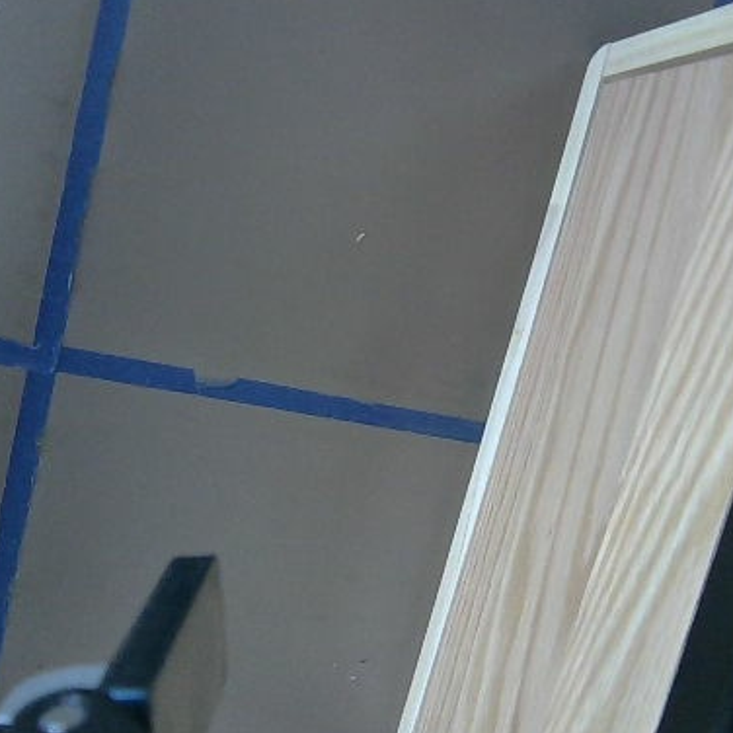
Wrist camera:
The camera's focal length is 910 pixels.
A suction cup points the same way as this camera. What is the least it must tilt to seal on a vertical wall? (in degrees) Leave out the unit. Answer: 73
